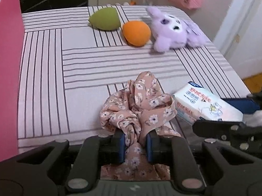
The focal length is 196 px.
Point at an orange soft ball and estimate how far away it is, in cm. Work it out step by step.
Pixel: (136, 33)
Edges: (121, 33), (151, 33)
Apparent span = 151 - 121 = 30 px
Actual span ≈ 4.6 cm
Depth = focal length * actual span / apparent span = 196 * 4.6 / 30 = 30.1 cm
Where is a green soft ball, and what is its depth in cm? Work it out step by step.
Pixel: (104, 19)
Edges: (89, 22), (119, 17)
Apparent span = sqrt((119 - 89)^2 + (22 - 17)^2) = 30 px
Actual span ≈ 5.2 cm
Depth = focal length * actual span / apparent span = 196 * 5.2 / 30 = 34.0 cm
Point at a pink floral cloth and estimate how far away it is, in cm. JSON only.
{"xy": [139, 103], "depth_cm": 14.1}
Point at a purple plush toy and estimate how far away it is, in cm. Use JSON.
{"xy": [174, 32], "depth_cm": 30.1}
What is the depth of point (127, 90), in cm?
15.5
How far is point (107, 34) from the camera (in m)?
0.320
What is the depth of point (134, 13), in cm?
38.1
